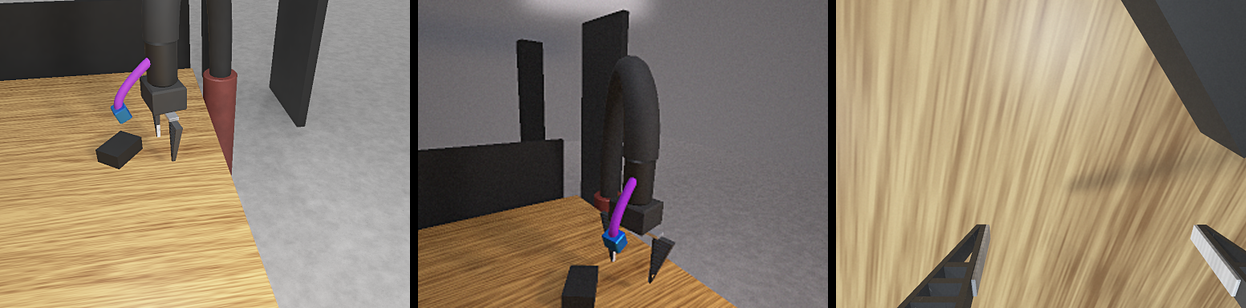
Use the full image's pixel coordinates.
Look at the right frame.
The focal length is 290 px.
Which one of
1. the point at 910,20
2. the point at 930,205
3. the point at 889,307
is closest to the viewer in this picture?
the point at 910,20

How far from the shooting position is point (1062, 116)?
12.1cm

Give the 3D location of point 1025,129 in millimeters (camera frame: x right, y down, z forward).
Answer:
(-7, -10, 122)

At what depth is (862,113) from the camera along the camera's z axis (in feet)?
0.39

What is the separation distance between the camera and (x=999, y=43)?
10.9 cm

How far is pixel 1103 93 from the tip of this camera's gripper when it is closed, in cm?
5.5

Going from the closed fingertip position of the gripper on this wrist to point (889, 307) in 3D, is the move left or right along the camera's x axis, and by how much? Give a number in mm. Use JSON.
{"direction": "left", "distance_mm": 102}

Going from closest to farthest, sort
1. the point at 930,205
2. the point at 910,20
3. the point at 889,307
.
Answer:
the point at 910,20 → the point at 930,205 → the point at 889,307

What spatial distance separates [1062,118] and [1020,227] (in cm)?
5.6

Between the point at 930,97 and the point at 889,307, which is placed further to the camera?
the point at 889,307

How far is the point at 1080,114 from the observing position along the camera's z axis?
0.12 meters

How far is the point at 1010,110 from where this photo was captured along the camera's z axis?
11.9cm

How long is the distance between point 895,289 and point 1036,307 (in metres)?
0.07

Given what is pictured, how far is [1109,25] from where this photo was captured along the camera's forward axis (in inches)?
4.24

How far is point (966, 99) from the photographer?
117 mm

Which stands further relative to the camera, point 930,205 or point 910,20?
point 930,205

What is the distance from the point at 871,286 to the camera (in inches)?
6.01

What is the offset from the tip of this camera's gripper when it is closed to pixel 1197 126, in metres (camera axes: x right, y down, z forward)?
(0.046, -0.041, 0.009)

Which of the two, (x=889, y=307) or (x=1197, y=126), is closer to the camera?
(x=1197, y=126)

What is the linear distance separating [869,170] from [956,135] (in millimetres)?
42

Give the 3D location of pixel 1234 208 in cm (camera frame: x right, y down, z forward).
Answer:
(9.2, 2.6, 14.0)

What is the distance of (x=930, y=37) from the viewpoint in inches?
4.25

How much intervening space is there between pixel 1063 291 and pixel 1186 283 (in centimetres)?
6.6

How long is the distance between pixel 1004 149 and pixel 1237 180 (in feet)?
0.35

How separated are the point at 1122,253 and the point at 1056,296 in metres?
0.04

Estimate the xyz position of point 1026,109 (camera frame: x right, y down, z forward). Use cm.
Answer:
(-0.6, -1.8, 11.9)
